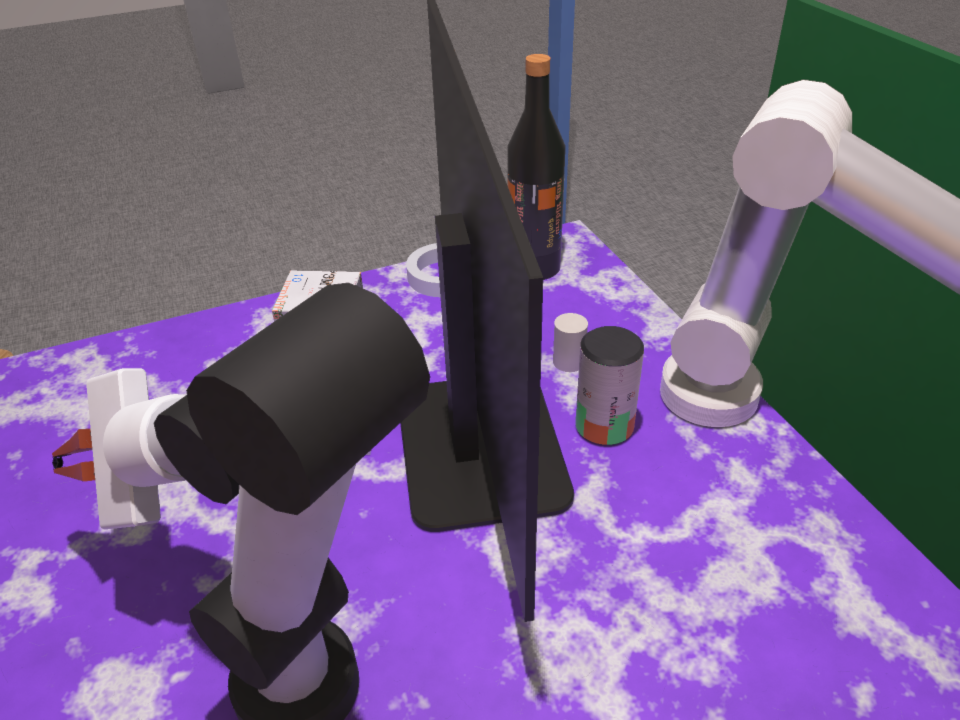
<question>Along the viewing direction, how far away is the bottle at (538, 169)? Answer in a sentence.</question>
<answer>Looking through the camera, the bottle at (538, 169) is about 1045 millimeters away.</answer>
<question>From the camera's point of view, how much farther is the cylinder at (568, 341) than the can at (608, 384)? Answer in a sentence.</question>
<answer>Subtracting the depth of the can at (608, 384) from that of the cylinder at (568, 341) gives 129 millimeters.</answer>
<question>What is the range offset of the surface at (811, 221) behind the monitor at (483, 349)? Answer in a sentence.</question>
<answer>The depth gap between the monitor at (483, 349) and the farther surface at (811, 221) is 566 millimeters.</answer>
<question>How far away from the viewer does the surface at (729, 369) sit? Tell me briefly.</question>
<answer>The depth of the surface at (729, 369) is 864 millimeters.</answer>
